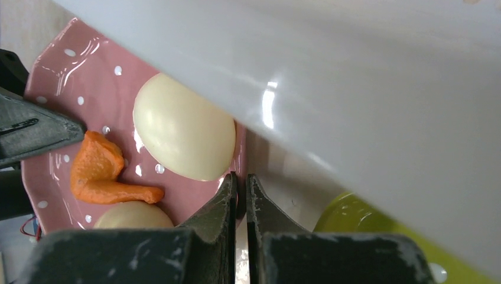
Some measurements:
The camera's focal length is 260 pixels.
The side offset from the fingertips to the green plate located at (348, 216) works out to 4.7 centimetres right.
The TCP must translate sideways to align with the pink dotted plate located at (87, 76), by 11.7 centimetres left.
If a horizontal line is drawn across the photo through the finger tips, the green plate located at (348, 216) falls below it.
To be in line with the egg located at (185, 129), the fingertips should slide 2.7 centimetres left.
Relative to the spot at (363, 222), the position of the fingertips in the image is higher.
